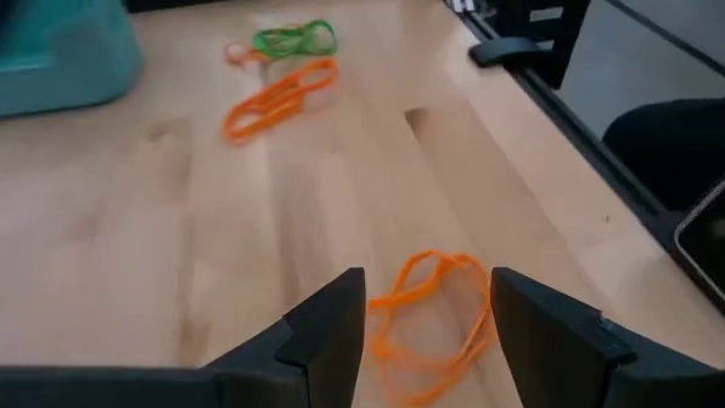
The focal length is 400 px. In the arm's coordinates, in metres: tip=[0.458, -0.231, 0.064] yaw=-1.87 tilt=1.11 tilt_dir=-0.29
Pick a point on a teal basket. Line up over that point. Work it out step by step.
Teal basket: at (68, 44)
Spot straight below the gripper: (421, 382)
Gap right in the picture ≈ -0.217 m
Gap up in the picture ≈ 0.192 m
Picture right, in the arm's axes = (cos(yaw), sin(yaw)) = (cos(-1.87), sin(-1.87)) = (-0.295, -0.956)
Picture up, in the arm's axes = (-sin(yaw), cos(yaw)) = (0.956, -0.295)
Move = gap right * picture right + gap up * picture up = -0.217 * (-0.295, -0.956) + 0.192 * (0.956, -0.295) = (0.248, 0.151) m
New position = tip + move = (0.458, -0.231) + (0.248, 0.151) = (0.706, -0.080) m
Distance to move = sqrt(0.248^2 + 0.151^2) = 0.290 m
Lined up before moving (within 0.02 m)? 0.290 >= 0.02, so no
